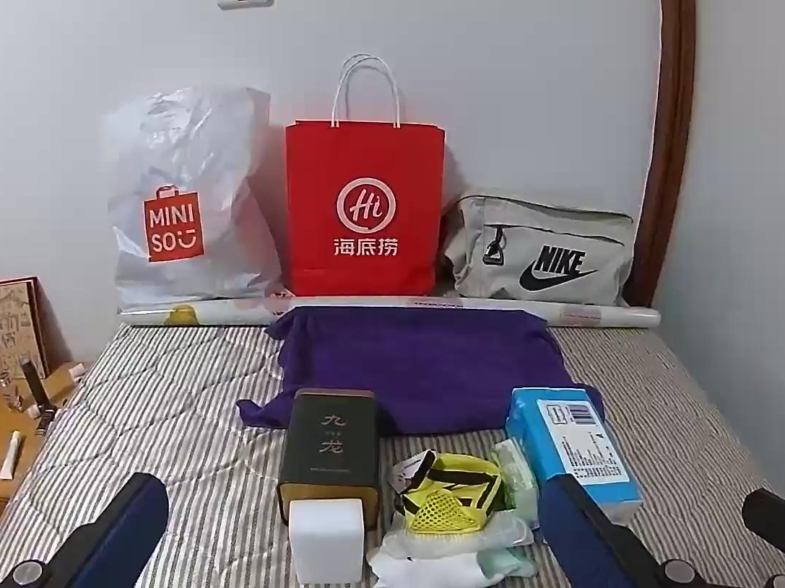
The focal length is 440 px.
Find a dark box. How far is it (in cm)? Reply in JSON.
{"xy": [331, 436], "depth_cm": 36.9}
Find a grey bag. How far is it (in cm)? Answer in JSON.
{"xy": [508, 247], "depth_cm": 65.2}
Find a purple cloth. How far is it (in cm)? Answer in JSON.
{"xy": [440, 371], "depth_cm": 54.6}
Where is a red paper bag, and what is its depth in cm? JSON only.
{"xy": [363, 186], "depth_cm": 60.7}
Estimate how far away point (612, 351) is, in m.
0.612
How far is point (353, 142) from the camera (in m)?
0.573
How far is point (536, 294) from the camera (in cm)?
65.9
